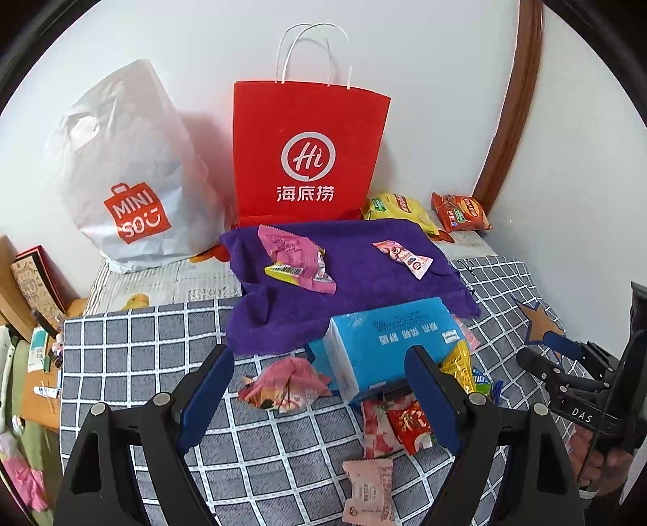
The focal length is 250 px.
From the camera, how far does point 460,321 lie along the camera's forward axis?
1.152 feet

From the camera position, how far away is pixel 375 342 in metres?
0.242

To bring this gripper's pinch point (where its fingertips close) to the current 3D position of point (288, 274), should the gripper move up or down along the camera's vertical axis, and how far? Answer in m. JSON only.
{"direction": "up", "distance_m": 0.042}

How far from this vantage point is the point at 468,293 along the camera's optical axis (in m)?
0.350

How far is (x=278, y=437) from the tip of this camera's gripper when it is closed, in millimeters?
152

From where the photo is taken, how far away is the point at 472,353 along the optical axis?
307 millimetres

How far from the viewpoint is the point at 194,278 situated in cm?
35.0

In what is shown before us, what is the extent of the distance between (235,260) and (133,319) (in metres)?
0.170

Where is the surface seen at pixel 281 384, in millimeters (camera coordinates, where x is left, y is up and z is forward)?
(33, -91, 205)

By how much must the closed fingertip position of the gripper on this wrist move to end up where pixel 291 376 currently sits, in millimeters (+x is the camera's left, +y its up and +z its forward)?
(25, -52, 83)

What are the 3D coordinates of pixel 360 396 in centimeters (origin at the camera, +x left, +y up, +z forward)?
(-4.2, -11.6, 22.8)

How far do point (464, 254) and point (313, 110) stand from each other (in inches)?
17.07

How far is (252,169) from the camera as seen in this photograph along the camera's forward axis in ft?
1.119

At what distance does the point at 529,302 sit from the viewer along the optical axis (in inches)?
15.96

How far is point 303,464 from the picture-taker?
195 mm

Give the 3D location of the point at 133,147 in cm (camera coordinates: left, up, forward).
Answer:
(22.3, 16.0, 20.3)

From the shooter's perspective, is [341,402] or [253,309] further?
[253,309]

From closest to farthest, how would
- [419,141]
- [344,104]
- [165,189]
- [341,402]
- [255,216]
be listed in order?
[341,402] < [165,189] < [344,104] < [255,216] < [419,141]

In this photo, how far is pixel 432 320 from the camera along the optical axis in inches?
10.58

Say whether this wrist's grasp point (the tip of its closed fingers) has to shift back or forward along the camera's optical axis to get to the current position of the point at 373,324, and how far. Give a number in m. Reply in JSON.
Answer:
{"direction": "forward", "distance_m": 0.126}

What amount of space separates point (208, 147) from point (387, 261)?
0.385 metres

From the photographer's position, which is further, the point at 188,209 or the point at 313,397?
the point at 188,209

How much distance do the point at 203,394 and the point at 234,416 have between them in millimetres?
183

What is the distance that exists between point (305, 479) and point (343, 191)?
0.415 meters

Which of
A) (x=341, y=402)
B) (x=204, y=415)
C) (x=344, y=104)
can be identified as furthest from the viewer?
(x=344, y=104)

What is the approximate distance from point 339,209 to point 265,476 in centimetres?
41.1

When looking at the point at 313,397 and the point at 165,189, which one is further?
the point at 165,189
